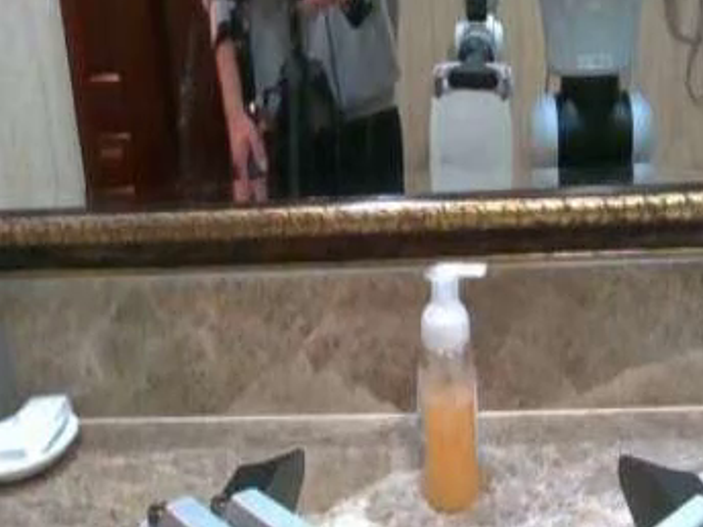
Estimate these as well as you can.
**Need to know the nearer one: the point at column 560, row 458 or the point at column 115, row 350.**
The point at column 560, row 458

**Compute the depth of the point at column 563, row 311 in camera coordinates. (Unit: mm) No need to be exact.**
~568 mm

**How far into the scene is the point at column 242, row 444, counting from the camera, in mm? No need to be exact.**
~603 mm

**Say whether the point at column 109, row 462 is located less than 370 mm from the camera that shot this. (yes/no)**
No

